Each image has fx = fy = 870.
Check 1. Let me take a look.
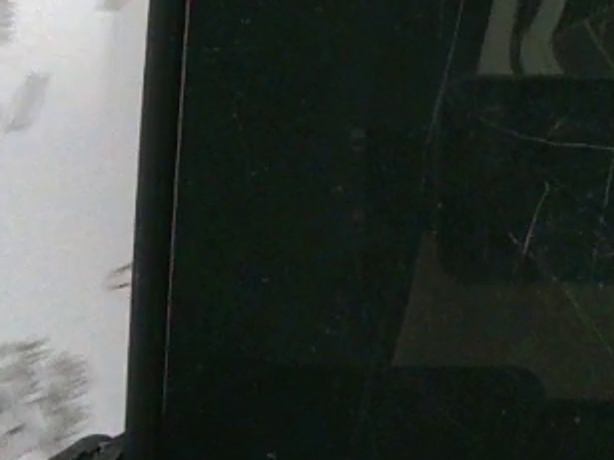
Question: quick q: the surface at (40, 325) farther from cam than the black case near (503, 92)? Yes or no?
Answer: yes

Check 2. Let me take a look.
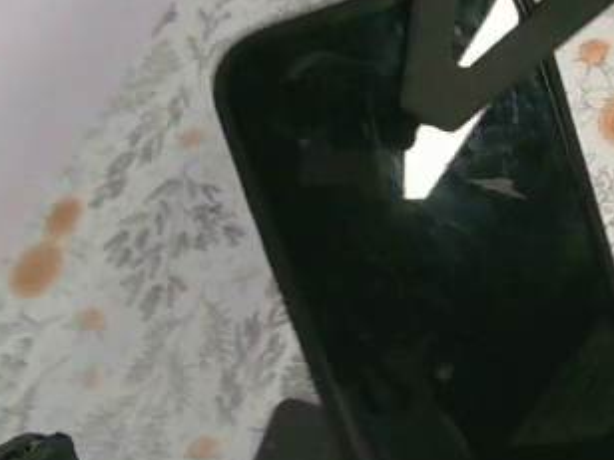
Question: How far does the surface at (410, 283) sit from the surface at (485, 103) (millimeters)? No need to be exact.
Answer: 44 mm

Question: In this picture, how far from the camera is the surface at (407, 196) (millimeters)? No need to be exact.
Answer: 193 mm

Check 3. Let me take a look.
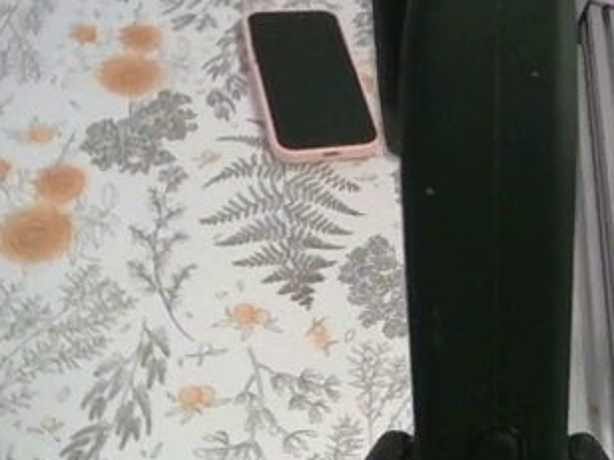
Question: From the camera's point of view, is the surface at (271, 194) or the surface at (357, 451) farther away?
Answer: the surface at (271, 194)

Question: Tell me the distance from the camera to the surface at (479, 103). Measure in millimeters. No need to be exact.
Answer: 64 mm

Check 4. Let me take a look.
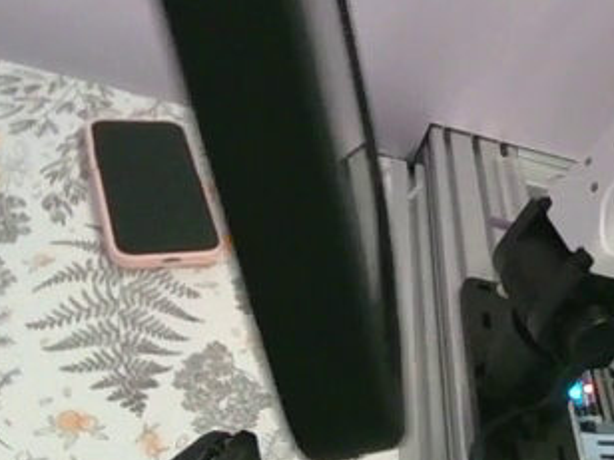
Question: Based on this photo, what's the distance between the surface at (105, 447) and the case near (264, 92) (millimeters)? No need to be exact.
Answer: 463 mm

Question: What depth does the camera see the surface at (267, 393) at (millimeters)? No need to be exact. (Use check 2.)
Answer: 507 mm

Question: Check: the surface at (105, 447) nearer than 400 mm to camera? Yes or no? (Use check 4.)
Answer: no

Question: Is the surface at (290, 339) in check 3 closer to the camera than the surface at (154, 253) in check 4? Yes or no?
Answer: yes

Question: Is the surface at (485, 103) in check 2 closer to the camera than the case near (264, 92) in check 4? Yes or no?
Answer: no

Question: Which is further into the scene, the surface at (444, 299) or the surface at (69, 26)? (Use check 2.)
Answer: the surface at (69, 26)

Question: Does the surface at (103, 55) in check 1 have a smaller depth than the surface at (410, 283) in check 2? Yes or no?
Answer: yes

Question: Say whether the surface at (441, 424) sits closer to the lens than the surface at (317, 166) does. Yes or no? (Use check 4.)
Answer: no

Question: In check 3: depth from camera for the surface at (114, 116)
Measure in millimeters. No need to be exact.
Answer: 602 mm

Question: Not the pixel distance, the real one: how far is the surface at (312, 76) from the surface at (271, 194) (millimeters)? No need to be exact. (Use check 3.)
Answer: 109 mm

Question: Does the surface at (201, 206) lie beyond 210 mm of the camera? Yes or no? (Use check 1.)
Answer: no

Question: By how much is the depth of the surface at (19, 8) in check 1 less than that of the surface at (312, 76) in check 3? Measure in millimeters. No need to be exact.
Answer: 499 mm

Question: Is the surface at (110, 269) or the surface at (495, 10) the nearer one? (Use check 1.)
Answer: the surface at (495, 10)

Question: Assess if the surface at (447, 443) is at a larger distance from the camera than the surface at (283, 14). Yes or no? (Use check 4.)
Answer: yes

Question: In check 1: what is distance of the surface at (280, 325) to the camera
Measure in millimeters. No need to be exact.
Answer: 88 mm

